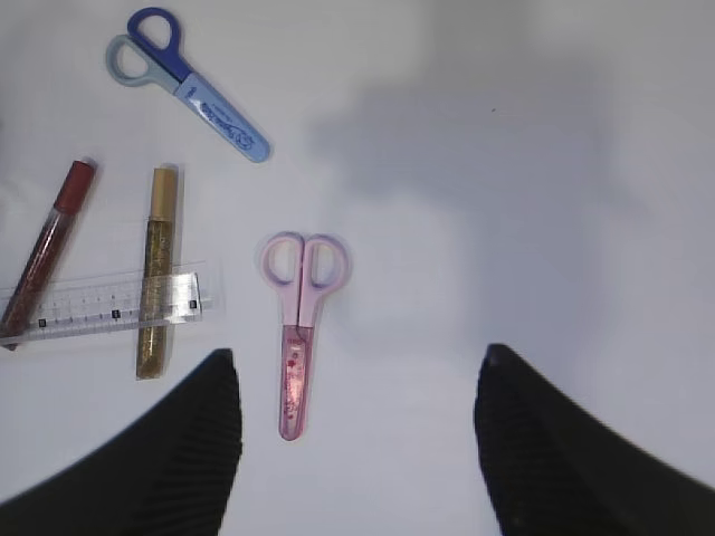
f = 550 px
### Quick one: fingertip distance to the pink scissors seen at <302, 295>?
I'd put it at 21.1 centimetres.

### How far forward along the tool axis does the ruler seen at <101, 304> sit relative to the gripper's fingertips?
The ruler seen at <101, 304> is 20.3 centimetres ahead.

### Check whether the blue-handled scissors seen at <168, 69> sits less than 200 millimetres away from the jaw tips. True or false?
False.

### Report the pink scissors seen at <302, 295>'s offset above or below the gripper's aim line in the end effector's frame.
In the gripper's frame, the vertical correction needed to align with the pink scissors seen at <302, 295> is 8.9 centimetres down.

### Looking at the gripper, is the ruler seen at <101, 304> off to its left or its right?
Left!

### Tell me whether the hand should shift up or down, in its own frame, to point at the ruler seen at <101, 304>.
For pointing at the ruler seen at <101, 304>, the required vertical shift in gripper coordinates is down.

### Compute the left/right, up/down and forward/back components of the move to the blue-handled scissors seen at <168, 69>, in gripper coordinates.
It's 11.0 centimetres left, 3.2 centimetres up and 25.9 centimetres forward in the gripper's frame.

